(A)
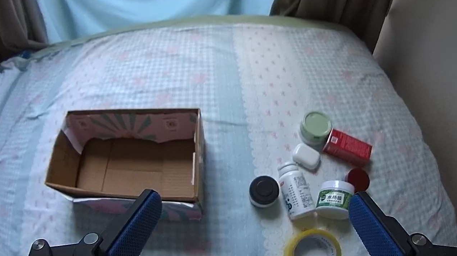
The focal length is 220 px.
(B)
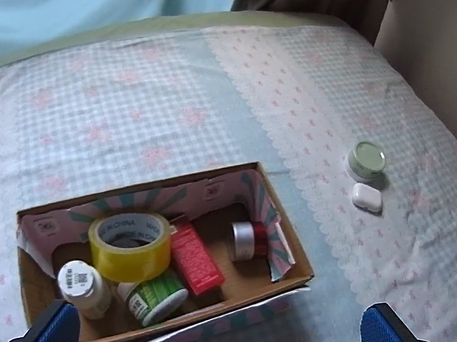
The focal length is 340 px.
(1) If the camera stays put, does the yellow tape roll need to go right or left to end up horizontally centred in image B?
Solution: Right
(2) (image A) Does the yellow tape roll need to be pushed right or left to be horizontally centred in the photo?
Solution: Left
